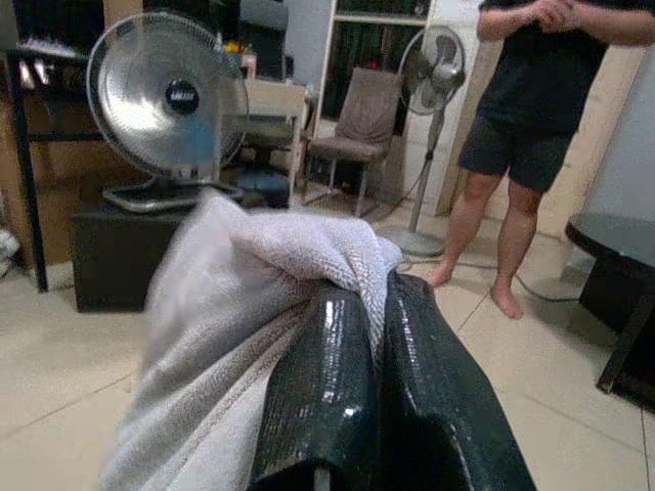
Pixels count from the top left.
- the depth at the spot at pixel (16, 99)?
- 100.8 cm
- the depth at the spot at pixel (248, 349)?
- 10.5 cm
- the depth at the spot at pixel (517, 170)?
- 139.6 cm
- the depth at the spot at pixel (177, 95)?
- 109.2 cm
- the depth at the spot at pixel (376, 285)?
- 8.5 cm
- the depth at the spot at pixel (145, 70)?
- 106.9 cm
